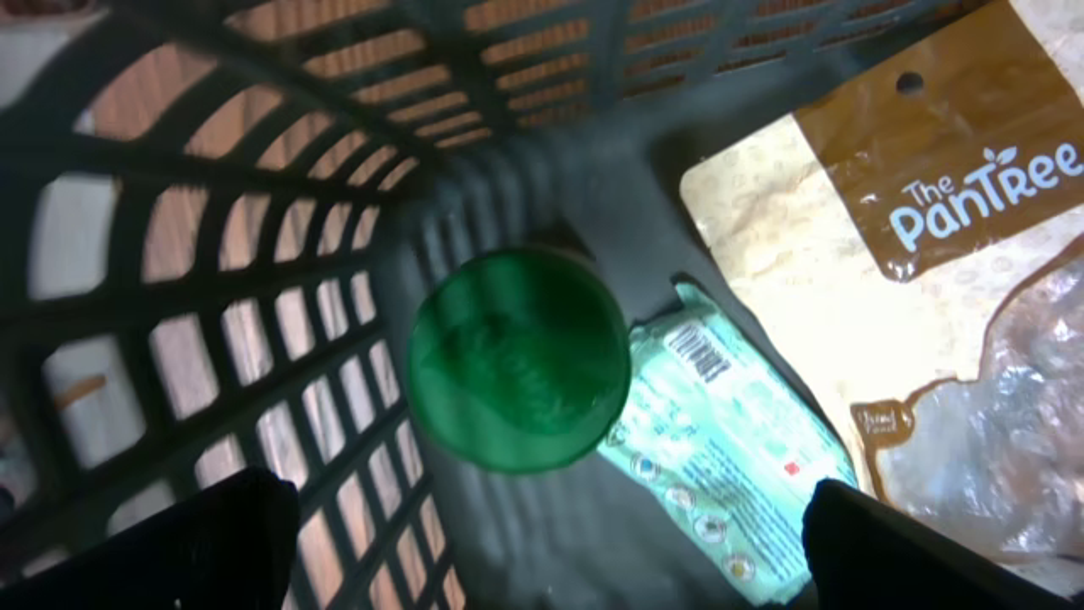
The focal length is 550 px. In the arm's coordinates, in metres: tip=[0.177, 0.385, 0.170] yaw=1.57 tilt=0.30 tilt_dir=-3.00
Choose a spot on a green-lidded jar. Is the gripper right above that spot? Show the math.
Green-lidded jar: pixel (520, 365)
Going straight down, the gripper lands at: (550, 385)
Gap right in the picture ≈ -0.009 m
Gap up in the picture ≈ 0.006 m
Picture right, in the arm's axes = (cos(yaw), sin(yaw)) = (cos(1.57), sin(1.57)) = (0.001, 1.000)
Picture up, in the arm's axes = (-sin(yaw), cos(yaw)) = (-1.000, 0.001)
Move = gap right * picture right + gap up * picture up = -0.009 * (0.001, 1.000) + 0.006 * (-1.000, 0.001) = (-0.006, -0.009) m
Target = tip + move = (0.177, 0.385) + (-0.006, -0.009) = (0.171, 0.376) m
Distance to move = sqrt((-0.006)^2 + (-0.009)^2) = 0.011 m
Lined up (within 0.02 m)? 0.011 < 0.02, so yes
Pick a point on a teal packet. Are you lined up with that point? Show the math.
Teal packet: pixel (720, 441)
Going straight down, the gripper lands at: (550, 385)
Gap right in the picture ≈ 0.070 m
Gap up in the picture ≈ -0.043 m
Picture right, in the arm's axes = (cos(yaw), sin(yaw)) = (cos(1.57), sin(1.57)) = (0.001, 1.000)
Picture up, in the arm's axes = (-sin(yaw), cos(yaw)) = (-1.000, 0.001)
Move = gap right * picture right + gap up * picture up = 0.070 * (0.001, 1.000) + (-0.043) * (-1.000, 0.001) = (0.043, 0.070) m
Target = tip + move = (0.177, 0.385) + (0.043, 0.070) = (0.220, 0.455) m
Distance to move = sqrt(0.043^2 + 0.070^2) = 0.082 m
Lined up (within 0.02 m)? 0.082 >= 0.02, so no
